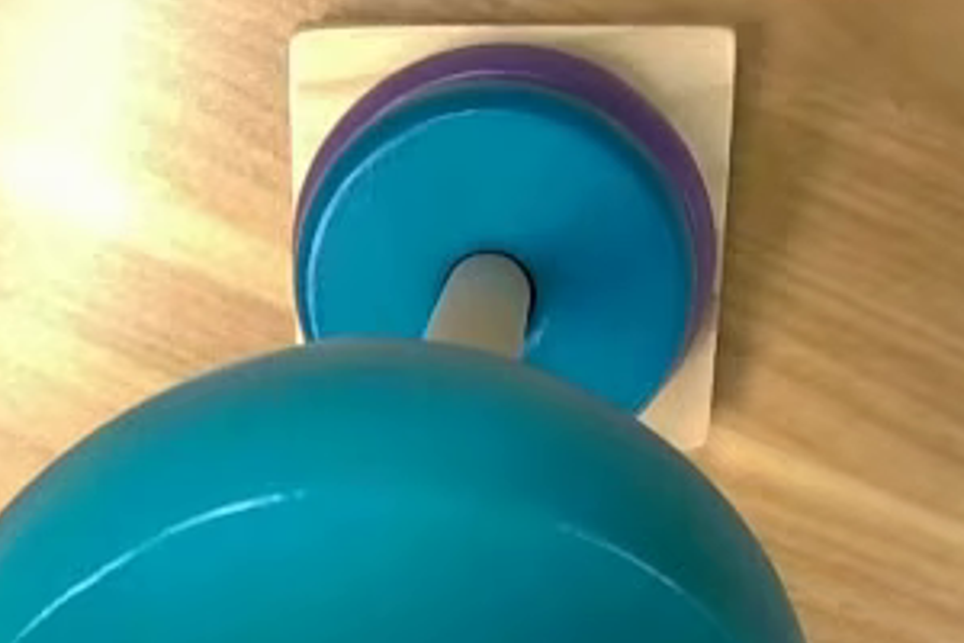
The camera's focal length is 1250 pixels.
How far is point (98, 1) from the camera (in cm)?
26.2
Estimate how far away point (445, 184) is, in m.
0.20
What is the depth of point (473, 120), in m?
0.20
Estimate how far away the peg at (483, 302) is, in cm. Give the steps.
True size ≈ 1.3 cm
Endpoints: (442, 293), (529, 312)
Apparent size = √((529 - 442)² + (312 - 293)²) = 89 px
Distance = focal length × true size / apparent size = 1250 × 1.3 / 89 = 18.3 cm
